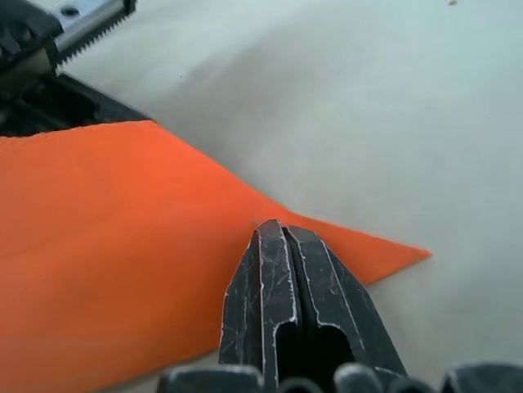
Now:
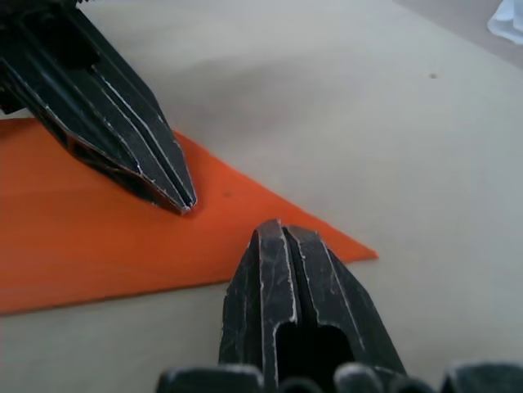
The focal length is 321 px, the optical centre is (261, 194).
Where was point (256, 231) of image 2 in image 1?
on the gripper
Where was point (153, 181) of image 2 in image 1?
moved
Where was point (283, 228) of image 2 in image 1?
on the gripper
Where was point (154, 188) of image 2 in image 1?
moved
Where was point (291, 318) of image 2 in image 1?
on the gripper
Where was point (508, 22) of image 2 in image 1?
out of view
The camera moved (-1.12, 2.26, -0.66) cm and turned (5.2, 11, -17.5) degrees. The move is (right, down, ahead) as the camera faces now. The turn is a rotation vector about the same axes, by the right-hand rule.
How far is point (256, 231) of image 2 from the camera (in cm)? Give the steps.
Same point in image 1: it moves with the camera, so can't triangulate
Depth ~ 8.2 cm
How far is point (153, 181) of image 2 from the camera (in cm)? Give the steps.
Same point in image 1: it moved, so can't triangulate
Depth ~ 9.9 cm
